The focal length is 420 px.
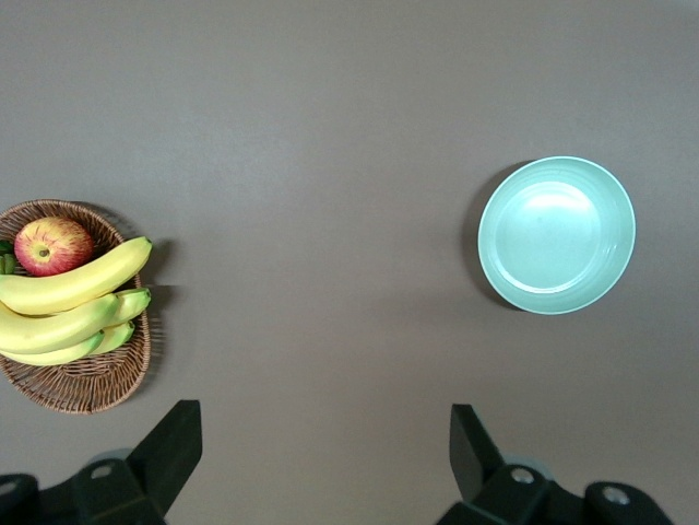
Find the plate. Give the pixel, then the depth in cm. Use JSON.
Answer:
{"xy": [557, 235], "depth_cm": 54.7}

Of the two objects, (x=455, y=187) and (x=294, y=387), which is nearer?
(x=455, y=187)

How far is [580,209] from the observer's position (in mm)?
541

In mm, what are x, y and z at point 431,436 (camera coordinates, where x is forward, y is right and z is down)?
(597, 112, 240)

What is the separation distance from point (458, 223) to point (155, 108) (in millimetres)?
406

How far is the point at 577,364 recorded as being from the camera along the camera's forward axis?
0.58m

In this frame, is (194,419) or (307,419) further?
(307,419)

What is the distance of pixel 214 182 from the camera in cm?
53.6

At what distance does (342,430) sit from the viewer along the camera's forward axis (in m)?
0.59

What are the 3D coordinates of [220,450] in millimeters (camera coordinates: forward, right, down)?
(599, -189, 260)

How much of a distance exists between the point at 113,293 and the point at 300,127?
1.027ft

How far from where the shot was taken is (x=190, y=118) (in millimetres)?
523

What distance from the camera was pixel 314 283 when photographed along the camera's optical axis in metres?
0.56

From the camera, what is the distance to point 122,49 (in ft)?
1.67

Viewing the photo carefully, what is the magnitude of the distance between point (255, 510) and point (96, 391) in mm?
281

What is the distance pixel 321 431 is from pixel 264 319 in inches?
7.04

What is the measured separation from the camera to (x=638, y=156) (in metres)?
0.53

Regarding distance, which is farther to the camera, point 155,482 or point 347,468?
point 347,468
